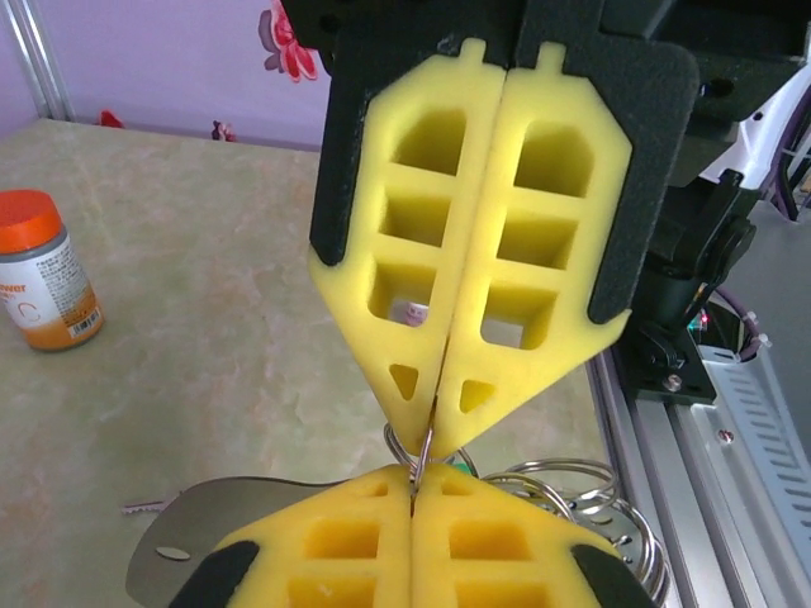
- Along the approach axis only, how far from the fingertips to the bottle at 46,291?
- The bottle at 46,291: 0.22 m.
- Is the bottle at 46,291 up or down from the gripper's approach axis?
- Go down.
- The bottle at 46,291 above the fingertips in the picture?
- Yes.
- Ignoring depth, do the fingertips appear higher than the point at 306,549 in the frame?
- Yes.
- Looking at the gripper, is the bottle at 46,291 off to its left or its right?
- The bottle at 46,291? left.
